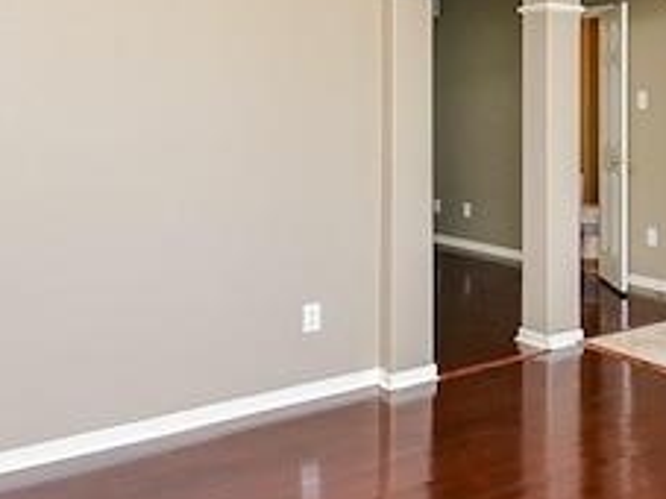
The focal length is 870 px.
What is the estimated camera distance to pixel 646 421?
3.69m

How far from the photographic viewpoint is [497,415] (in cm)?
390

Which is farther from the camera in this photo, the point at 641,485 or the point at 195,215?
the point at 195,215

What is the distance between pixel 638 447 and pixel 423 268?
1391 millimetres

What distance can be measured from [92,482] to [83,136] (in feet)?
4.16

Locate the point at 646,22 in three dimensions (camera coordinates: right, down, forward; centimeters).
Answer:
(226, -163, 582)

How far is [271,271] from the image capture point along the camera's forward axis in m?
4.08

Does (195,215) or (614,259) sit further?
(614,259)

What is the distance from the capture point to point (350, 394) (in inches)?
170

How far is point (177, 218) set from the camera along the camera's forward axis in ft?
12.6

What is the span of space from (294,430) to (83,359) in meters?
0.88

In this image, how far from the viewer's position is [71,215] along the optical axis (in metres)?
3.66

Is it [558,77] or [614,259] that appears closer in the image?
[558,77]

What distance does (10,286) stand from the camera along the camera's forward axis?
3601 mm

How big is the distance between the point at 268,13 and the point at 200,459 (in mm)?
1853

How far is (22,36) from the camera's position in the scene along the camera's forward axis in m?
3.49

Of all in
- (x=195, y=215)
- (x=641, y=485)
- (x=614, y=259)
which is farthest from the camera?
(x=614, y=259)

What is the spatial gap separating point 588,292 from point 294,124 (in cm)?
320

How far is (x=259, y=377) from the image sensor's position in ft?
13.5

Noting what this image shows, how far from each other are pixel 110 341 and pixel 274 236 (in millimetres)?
769

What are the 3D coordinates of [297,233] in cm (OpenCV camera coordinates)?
(-13, -9, 412)

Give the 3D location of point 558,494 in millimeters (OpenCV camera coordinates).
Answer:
(802, 852, 3085)

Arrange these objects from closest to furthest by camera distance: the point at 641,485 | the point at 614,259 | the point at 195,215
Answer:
the point at 641,485
the point at 195,215
the point at 614,259
